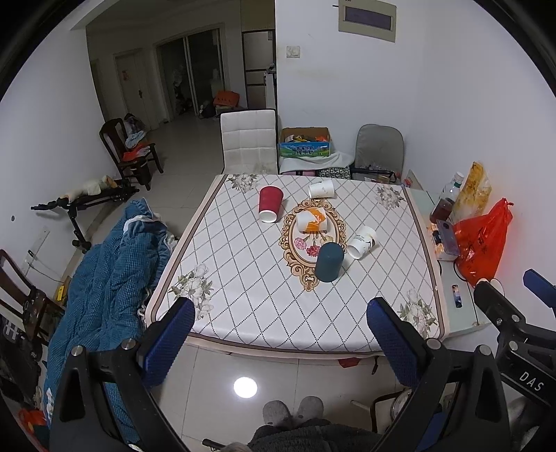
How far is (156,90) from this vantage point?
329.1 cm

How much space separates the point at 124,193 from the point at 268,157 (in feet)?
5.934

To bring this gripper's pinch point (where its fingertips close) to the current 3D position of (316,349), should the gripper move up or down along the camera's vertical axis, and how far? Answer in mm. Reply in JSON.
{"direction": "down", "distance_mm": 256}

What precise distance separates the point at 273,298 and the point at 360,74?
1.481 m

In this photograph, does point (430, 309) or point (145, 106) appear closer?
point (430, 309)

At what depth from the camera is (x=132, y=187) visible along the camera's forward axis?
212.1 cm

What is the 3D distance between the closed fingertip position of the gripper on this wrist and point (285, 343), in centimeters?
42.4

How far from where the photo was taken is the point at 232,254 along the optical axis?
2.177 ft

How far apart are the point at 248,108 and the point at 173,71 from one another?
2.275m

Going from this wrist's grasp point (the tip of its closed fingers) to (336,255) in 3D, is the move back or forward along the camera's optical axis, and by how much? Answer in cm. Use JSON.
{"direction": "forward", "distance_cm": 39.5}

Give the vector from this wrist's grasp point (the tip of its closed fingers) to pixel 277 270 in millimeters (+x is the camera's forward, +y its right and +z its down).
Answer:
(491, -8, 69)

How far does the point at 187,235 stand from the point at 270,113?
41.82 inches

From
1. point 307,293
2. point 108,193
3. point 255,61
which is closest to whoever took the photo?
point 307,293

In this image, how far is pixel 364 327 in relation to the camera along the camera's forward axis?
493 mm

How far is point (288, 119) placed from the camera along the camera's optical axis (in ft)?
4.708

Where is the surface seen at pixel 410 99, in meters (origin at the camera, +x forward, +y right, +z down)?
(1.091, 0.946, -0.977)

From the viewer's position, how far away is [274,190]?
2.437ft

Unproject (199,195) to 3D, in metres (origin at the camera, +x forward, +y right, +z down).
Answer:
(2.062, -0.830, -0.411)

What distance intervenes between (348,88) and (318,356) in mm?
1557

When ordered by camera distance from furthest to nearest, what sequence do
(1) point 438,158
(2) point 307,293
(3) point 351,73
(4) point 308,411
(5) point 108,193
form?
(5) point 108,193 → (3) point 351,73 → (1) point 438,158 → (4) point 308,411 → (2) point 307,293

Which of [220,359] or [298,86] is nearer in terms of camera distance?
[220,359]

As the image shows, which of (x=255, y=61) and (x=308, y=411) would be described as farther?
(x=255, y=61)

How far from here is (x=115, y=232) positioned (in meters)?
1.059

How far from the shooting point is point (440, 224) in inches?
24.96

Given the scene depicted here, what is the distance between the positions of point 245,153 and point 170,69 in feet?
14.320

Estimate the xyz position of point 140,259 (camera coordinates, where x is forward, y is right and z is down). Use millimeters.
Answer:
(930, -724, 129)

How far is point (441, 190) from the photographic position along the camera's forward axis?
919mm
